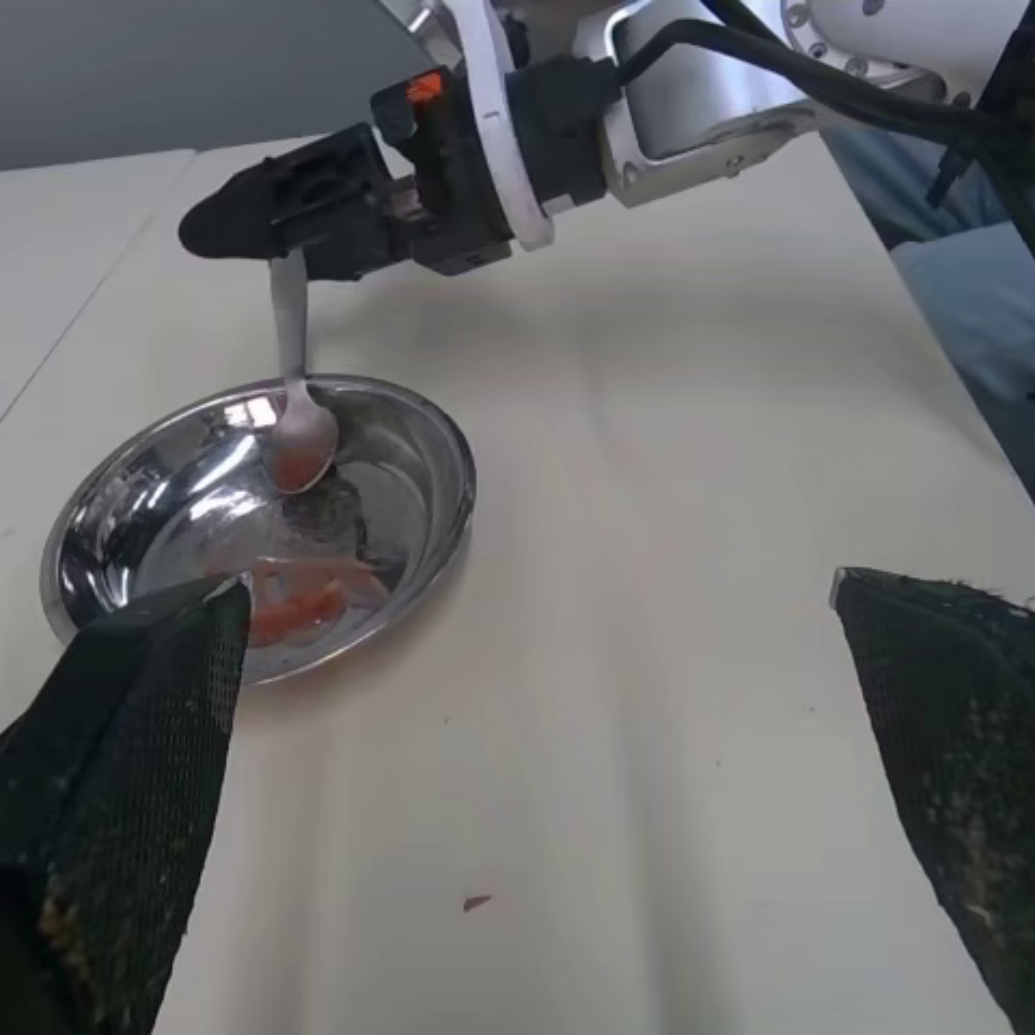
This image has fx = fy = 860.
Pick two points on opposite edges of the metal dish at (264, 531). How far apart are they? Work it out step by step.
Actual size: about 14.1 cm
Endpoints: (44, 602), (473, 465)
Size in the image = sqrt((473 - 44)^2 + (602 - 465)^2) = 450 px
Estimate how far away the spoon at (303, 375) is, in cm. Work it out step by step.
Actual size: about 8.3 cm
Endpoints: (302, 490), (305, 262)
Size in the image = sqrt((305 - 302)^2 + (490 - 262)^2) = 228 px
Depth = focal length * actual size / size in the image = 860 * 8.3 / 228 = 31.3 cm
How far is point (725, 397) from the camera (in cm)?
33.4
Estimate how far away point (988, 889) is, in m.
0.07
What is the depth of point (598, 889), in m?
0.21
